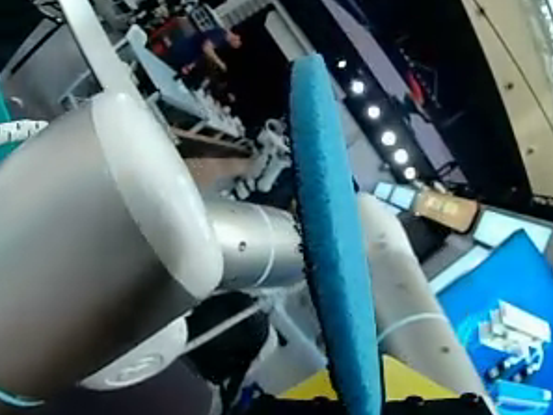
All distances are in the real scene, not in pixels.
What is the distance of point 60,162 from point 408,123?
654.7 cm

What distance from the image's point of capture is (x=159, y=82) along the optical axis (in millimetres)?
2893

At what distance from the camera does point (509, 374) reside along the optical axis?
1122 mm

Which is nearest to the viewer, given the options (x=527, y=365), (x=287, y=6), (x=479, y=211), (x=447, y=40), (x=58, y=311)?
(x=58, y=311)

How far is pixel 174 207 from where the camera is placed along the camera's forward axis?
0.429 ft

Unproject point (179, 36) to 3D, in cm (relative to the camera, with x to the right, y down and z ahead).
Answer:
(-156.7, -251.3, 543.3)

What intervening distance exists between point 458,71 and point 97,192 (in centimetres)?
674.9

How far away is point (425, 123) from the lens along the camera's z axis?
604.8 centimetres

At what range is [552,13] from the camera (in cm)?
395.9

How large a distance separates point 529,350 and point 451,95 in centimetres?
565.4

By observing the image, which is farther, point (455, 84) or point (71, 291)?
point (455, 84)

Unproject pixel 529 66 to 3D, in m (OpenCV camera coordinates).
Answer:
(3.625, -2.155, 4.663)

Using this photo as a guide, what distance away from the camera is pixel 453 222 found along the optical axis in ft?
17.216

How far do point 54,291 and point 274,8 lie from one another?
6867 mm

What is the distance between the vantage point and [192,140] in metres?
3.640

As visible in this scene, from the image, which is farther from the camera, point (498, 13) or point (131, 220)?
point (498, 13)

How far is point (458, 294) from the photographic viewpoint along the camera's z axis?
1221 millimetres

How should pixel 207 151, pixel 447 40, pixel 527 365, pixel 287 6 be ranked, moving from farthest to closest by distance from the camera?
pixel 287 6 > pixel 447 40 > pixel 207 151 > pixel 527 365

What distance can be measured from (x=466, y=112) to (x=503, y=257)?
5481 millimetres

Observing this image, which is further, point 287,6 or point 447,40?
point 287,6

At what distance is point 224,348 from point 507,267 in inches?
44.93

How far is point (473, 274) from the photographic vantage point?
1217mm

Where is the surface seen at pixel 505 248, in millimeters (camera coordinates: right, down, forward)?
(790, 147, 1201)
